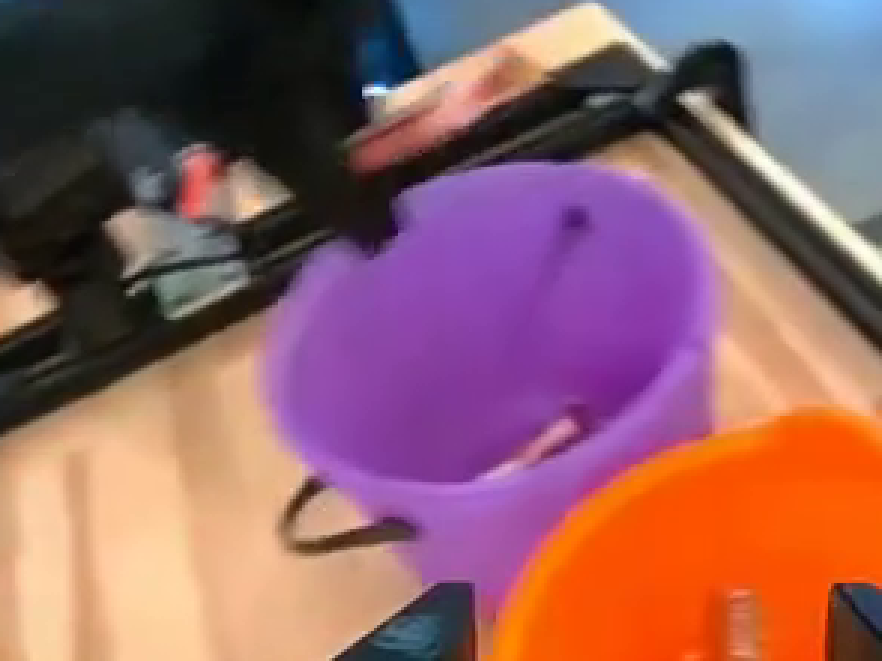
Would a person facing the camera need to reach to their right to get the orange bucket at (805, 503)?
no
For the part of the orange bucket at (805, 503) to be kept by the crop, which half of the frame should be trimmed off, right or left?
left
